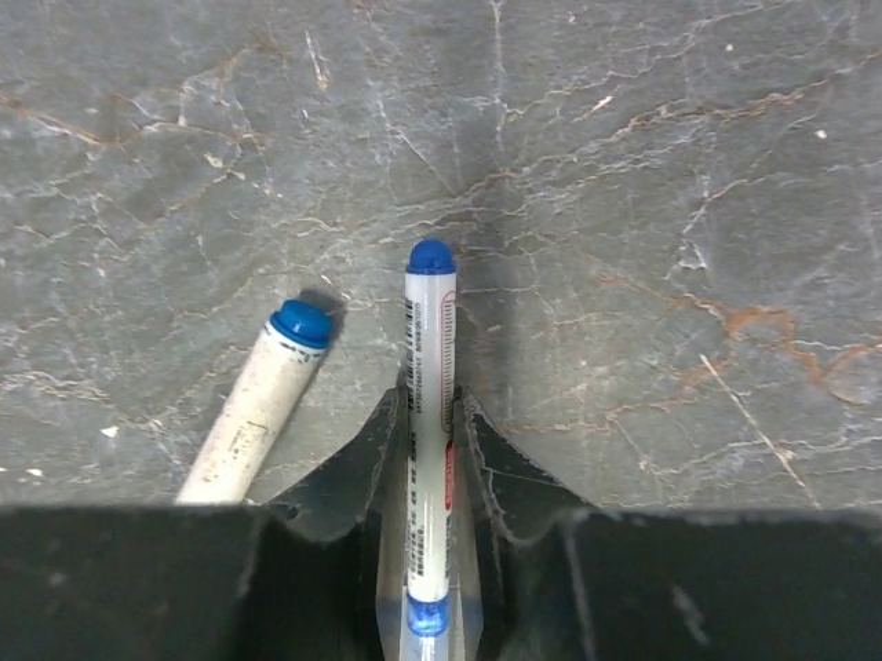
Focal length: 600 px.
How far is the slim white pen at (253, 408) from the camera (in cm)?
15.0
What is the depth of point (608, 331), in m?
0.148
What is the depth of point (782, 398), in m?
0.150
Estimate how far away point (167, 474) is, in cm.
16.2
